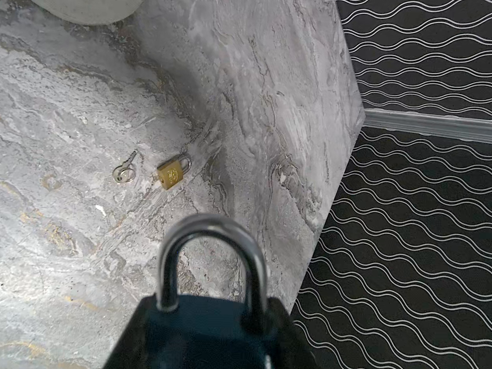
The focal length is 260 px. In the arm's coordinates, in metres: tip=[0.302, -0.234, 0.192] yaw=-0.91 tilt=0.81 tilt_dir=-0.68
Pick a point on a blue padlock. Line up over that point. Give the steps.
Blue padlock: pixel (211, 349)
Spot straight below the gripper: (51, 176)
Offset right in the picture ≈ -0.016 m, ignoring height (the point only appears right of the landing spot because of the viewpoint)
Offset up in the picture ≈ 0.011 m, ignoring height (the point only appears below the landing spot because of the viewpoint)
Picture right, in the arm's axes = (cos(yaw), sin(yaw)) = (cos(-0.91), sin(-0.91)) = (0.614, -0.790)
Picture up, in the arm's axes = (-sin(yaw), cos(yaw)) = (0.790, 0.614)
Move = offset right × picture right + offset up × picture up = -0.016 × (0.614, -0.790) + 0.011 × (0.790, 0.614) = (-0.001, 0.019) m
Goal = tip + move = (0.302, -0.234) + (-0.001, 0.019) = (0.301, -0.215) m
Length of the move = √((-0.001)² + 0.019²) = 0.019 m
Lined up to begin with (within 0.02 m)? 0.019 < 0.02, so yes
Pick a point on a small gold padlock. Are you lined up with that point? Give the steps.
Small gold padlock: pixel (171, 174)
Spot straight below the gripper: (51, 176)
Offset right in the picture ≈ 0.109 m
Offset up in the picture ≈ -0.024 m
Picture right, in the arm's axes = (cos(yaw), sin(yaw)) = (cos(-0.91), sin(-0.91)) = (0.614, -0.790)
Picture up, in the arm's axes = (-sin(yaw), cos(yaw)) = (0.790, 0.614)
Move = offset right × picture right + offset up × picture up = 0.109 × (0.614, -0.790) + (-0.024) × (0.790, 0.614) = (0.048, -0.101) m
Goal = tip + move = (0.302, -0.234) + (0.048, -0.101) = (0.350, -0.335) m
Length of the move = √(0.048² + (-0.101)²) = 0.112 m
Lined up (within 0.02 m)? 0.112 ≥ 0.02, so no
